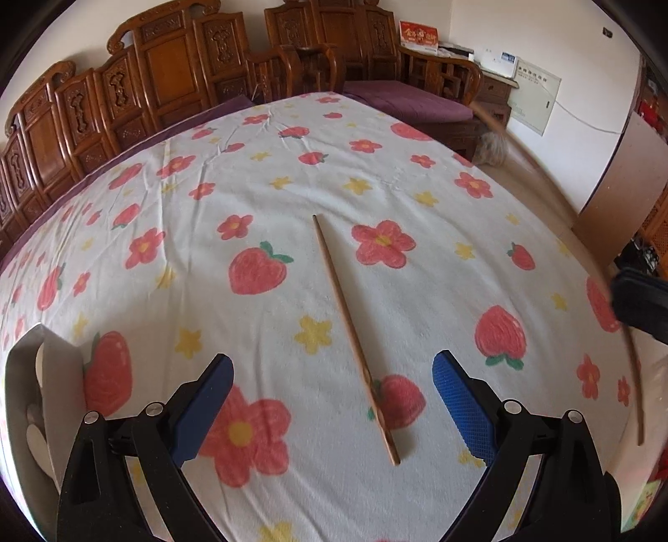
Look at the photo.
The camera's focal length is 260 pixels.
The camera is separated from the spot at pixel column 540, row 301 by 17.9 cm.
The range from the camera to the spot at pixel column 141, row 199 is 27.0 cm.
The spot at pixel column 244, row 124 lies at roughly 38.7 cm from the camera.
